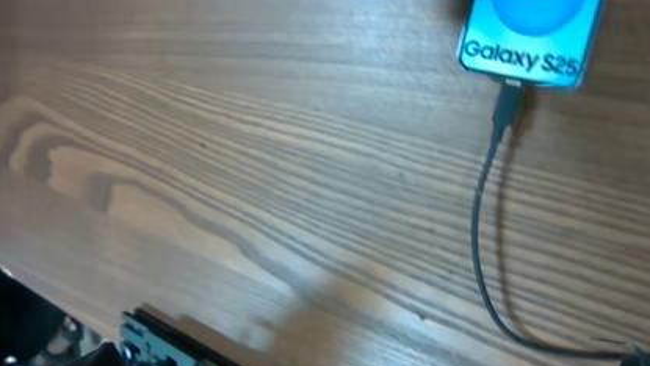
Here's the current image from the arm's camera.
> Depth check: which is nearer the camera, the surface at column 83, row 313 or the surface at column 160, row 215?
The surface at column 160, row 215.
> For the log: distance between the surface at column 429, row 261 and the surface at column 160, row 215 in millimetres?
286 millimeters.
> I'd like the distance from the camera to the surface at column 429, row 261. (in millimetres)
339 millimeters.
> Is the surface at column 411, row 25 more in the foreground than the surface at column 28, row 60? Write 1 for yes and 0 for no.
1
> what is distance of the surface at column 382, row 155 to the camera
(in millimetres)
356 millimeters.
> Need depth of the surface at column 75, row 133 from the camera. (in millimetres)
587 millimeters.
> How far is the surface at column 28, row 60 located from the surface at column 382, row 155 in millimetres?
500 millimeters.
